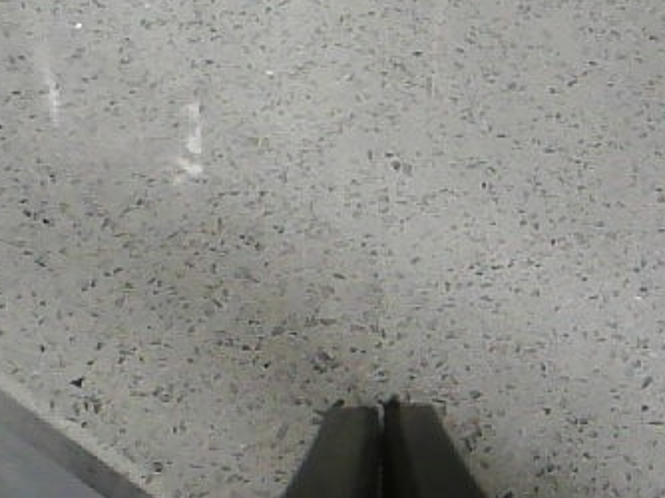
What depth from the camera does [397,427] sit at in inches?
4.15

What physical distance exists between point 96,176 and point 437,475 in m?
0.210

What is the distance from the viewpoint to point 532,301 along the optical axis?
0.265m

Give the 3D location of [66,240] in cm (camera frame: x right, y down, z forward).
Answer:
(-7.2, -0.2, 27.2)

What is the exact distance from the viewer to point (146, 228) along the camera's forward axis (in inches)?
10.85

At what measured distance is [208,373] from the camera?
0.250 m

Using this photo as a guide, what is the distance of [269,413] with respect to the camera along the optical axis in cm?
24.4

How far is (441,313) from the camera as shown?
262 millimetres

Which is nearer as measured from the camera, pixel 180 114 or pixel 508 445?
pixel 508 445

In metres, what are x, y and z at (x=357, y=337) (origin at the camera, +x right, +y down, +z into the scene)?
(0.007, 0.023, 0.257)

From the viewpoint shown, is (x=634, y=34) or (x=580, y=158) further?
(x=634, y=34)

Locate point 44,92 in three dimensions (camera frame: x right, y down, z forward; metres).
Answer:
(-0.087, -0.047, 0.302)

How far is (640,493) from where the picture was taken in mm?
236

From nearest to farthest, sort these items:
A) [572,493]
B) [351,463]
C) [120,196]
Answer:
[351,463] → [572,493] → [120,196]

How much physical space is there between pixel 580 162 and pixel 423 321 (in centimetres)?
7.7

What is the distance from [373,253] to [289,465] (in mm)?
66

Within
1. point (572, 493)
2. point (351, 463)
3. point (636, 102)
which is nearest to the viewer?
point (351, 463)

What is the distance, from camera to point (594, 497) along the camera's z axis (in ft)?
0.771

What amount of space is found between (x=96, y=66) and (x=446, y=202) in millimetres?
117

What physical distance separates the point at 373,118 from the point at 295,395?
98 millimetres

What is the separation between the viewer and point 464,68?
1.040 feet

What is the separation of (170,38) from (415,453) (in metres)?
0.243
